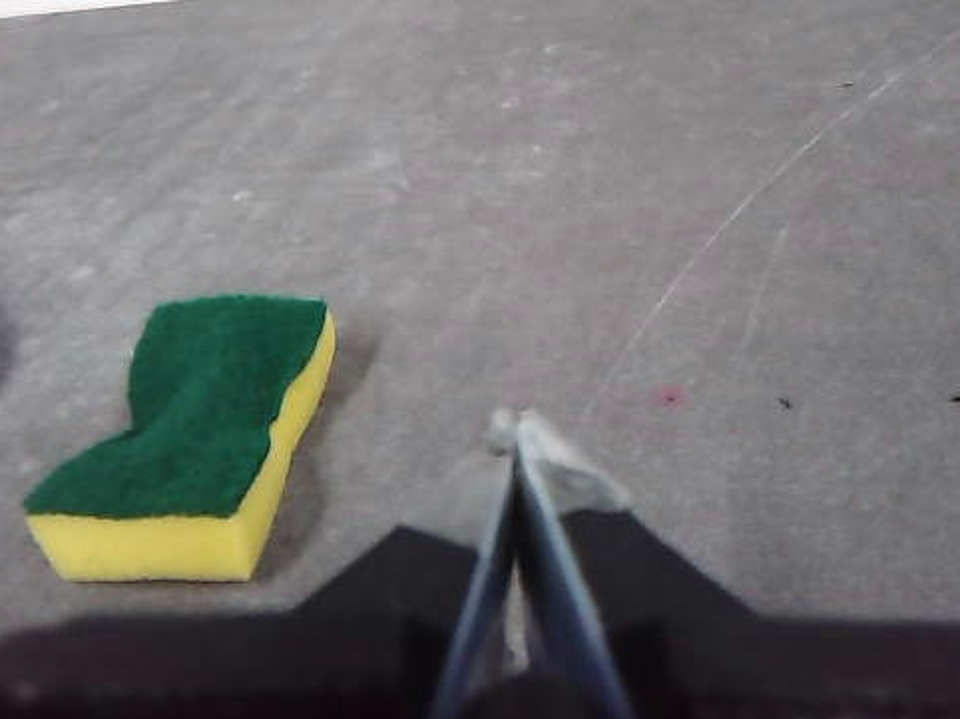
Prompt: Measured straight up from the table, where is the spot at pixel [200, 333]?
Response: about 3.6 cm

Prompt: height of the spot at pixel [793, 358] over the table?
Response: about 0.0 cm

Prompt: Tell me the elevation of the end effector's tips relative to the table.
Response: about 11.8 cm

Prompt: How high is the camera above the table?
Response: about 21.4 cm

